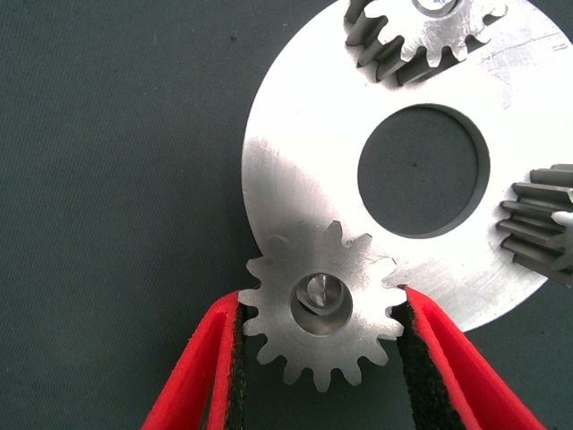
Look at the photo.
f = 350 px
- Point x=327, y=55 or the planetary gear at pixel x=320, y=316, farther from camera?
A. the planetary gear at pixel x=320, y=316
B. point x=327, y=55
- B
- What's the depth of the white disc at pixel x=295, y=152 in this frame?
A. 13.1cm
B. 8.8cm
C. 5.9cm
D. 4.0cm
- A
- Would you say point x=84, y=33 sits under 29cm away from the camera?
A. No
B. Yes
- B
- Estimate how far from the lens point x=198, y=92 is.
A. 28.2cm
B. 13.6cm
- B
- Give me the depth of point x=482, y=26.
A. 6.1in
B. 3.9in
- B
